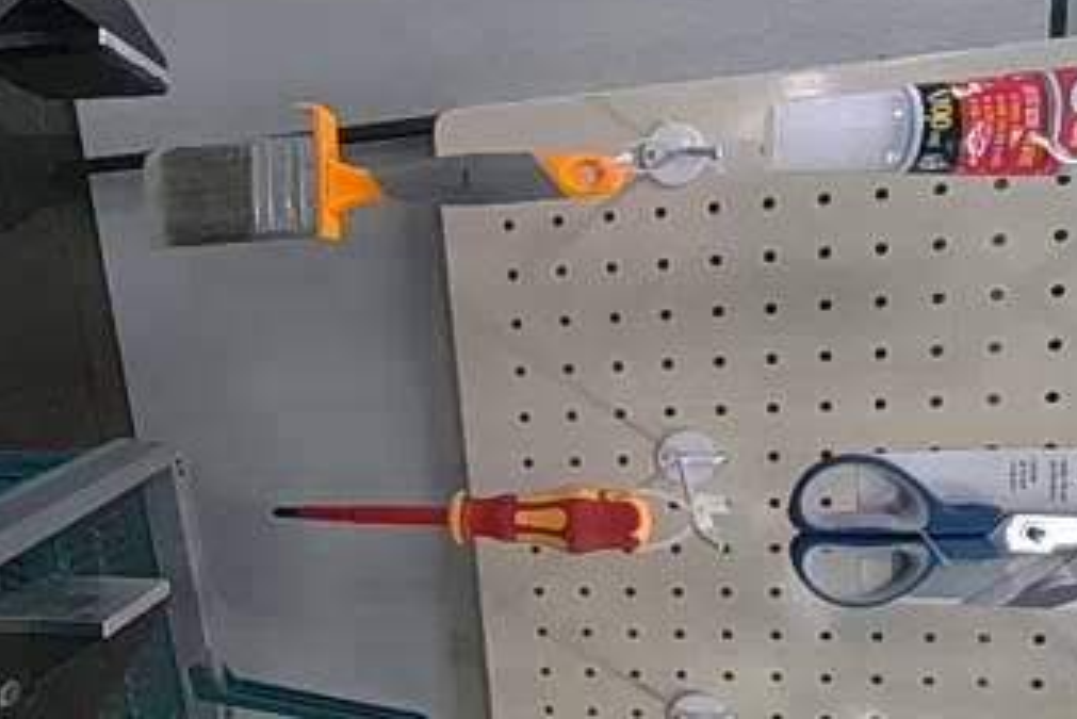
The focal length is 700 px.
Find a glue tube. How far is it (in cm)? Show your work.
Pixel: (1072, 119)
Opposite edges: (968, 81), (968, 174)
Apparent size = 174 − 81 = 93 px
True size ≈ 3.5 cm
Depth = focal length × true size / apparent size = 700 × 3.5 / 93 = 26.3 cm
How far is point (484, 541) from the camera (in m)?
0.446
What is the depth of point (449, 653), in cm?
50.0
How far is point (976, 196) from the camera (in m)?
0.360
